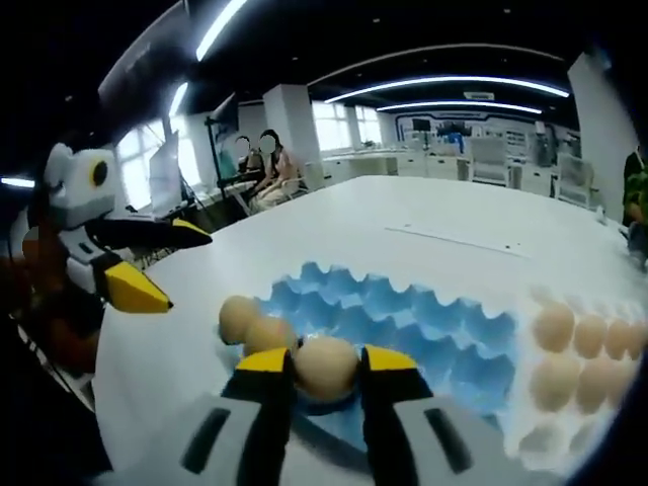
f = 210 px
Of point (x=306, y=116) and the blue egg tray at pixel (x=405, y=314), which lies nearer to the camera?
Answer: The blue egg tray at pixel (x=405, y=314).
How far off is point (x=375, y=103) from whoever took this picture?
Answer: 540.4 cm.
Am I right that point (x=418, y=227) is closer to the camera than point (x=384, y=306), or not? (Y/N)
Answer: N.
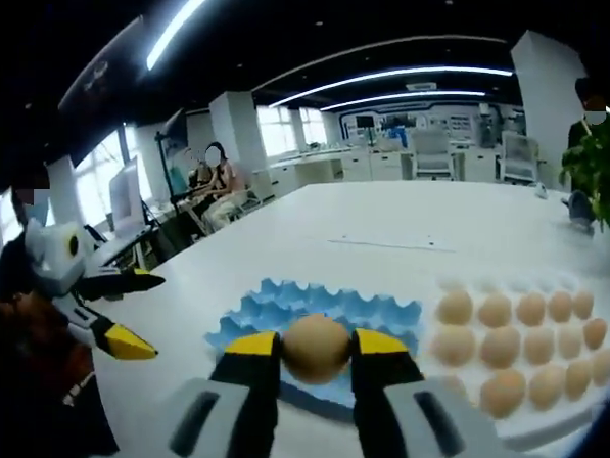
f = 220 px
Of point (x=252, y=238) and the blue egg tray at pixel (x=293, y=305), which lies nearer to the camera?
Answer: The blue egg tray at pixel (x=293, y=305).
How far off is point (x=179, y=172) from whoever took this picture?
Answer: 154.8 cm.
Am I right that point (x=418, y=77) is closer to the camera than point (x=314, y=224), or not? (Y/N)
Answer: N.
